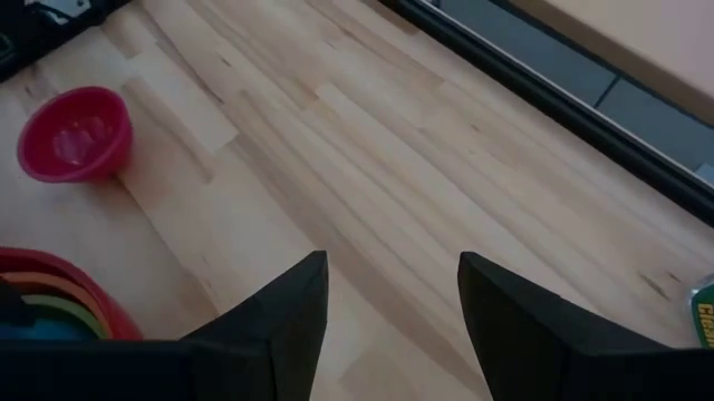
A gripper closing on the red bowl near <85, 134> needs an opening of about 11.7 cm.
